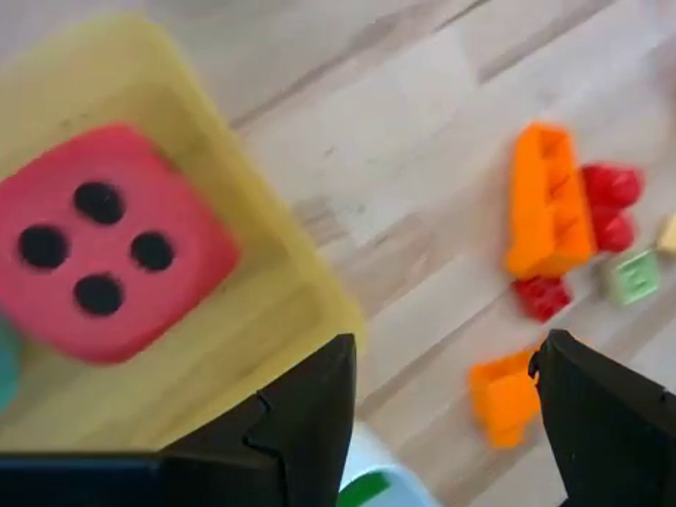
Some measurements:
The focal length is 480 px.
<question>Suppose a lens blur is added that grows stronger with distance from the camera. Which of the red die at [97, 251] or the orange block at [550, 217] would be less blurred?</question>
<answer>The red die</answer>
<question>To get the red die at [97, 251] sliding toward the orange block at [550, 217], which side of it do I hit, right or left, camera view?</question>
<answer>Left</answer>
<question>A curtain drawn sideways across the camera's view hides the red die at [97, 251] sooner than the light green block at [631, 270]. Was it drawn from the left or right?</question>
<answer>Left</answer>
<question>If the wrist turned the camera toward the orange block at [550, 217], would it be turning left or right?</question>
<answer>Right</answer>
